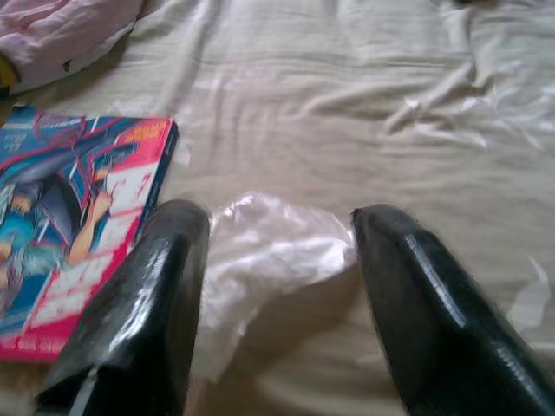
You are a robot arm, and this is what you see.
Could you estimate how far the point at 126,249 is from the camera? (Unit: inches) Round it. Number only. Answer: 10
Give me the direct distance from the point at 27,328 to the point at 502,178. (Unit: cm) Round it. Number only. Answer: 39
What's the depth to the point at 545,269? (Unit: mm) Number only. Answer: 265
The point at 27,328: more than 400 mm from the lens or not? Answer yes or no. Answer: No
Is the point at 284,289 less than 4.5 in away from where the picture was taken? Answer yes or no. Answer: No
